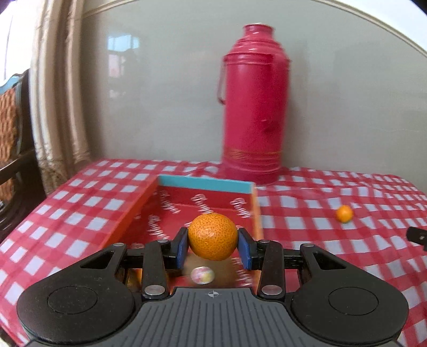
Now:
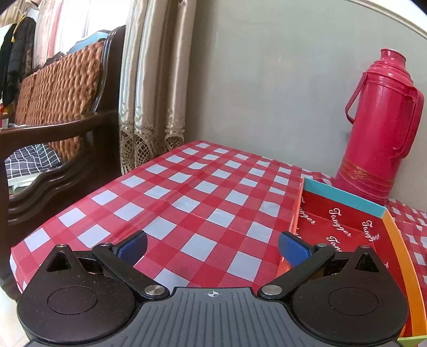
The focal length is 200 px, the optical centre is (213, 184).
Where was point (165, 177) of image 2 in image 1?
[65, 200]
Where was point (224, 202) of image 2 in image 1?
[102, 211]
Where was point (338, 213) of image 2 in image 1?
[202, 199]
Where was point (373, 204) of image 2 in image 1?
[236, 183]
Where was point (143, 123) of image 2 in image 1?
[53, 156]
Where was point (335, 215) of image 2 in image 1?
[199, 201]
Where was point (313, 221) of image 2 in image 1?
[177, 211]
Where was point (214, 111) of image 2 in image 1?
[110, 129]
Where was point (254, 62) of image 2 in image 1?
[133, 76]
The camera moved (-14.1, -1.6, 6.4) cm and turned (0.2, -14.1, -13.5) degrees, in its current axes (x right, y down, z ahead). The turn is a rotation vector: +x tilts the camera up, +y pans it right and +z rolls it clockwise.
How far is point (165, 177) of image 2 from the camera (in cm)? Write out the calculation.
In image 1: (65, 200)
Lens distortion: too large to triangulate
Estimated depth ≈ 34.4 cm
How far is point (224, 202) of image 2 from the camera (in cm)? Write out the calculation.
In image 1: (102, 211)
Lens distortion: too large to triangulate
Estimated depth ≈ 30.0 cm
